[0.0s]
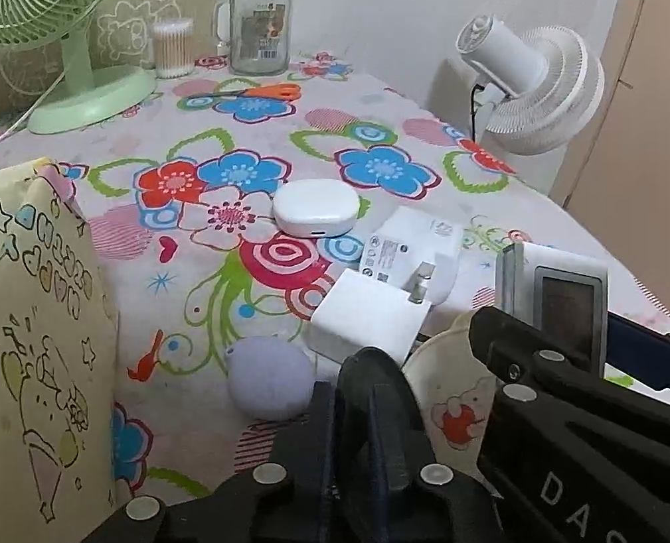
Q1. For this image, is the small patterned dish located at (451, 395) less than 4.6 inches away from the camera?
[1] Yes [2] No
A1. [2]

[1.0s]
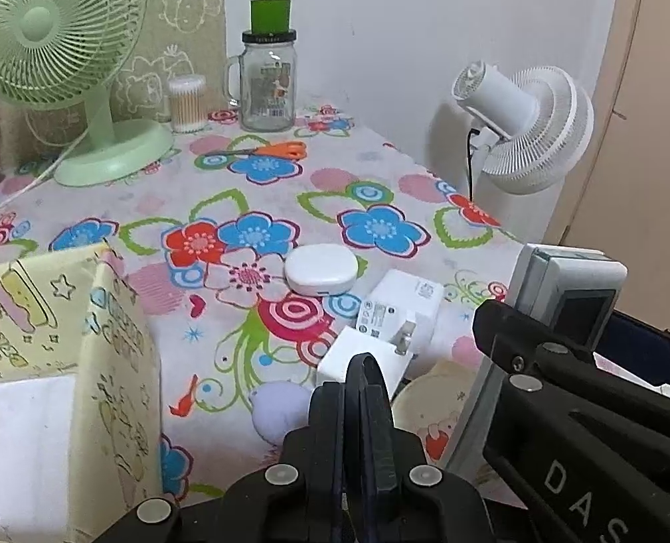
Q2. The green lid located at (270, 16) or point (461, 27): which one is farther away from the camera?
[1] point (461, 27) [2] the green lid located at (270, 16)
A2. [1]

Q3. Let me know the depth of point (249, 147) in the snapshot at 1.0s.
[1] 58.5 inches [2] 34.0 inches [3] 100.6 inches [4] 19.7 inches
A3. [4]

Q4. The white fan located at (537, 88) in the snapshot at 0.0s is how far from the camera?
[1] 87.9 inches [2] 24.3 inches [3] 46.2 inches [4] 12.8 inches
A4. [2]

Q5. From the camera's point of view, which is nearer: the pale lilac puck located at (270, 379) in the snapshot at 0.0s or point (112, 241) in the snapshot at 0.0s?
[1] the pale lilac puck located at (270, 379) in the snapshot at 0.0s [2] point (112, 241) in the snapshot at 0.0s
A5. [1]

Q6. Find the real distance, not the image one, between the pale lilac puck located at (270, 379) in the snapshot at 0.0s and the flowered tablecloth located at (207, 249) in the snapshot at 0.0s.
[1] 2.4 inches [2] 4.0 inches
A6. [2]

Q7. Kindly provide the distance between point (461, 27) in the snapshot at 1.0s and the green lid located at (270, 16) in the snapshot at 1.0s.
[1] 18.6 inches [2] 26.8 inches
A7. [1]

